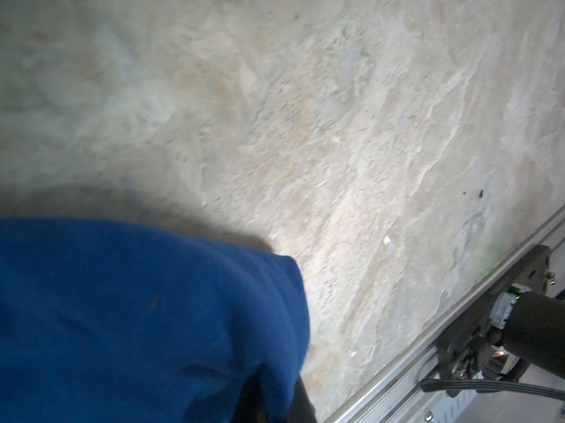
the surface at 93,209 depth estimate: 86 mm
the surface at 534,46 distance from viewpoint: 232 mm
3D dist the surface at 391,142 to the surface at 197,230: 131 mm
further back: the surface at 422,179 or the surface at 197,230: the surface at 422,179
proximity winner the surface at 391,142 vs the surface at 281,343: the surface at 281,343
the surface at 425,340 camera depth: 212 mm
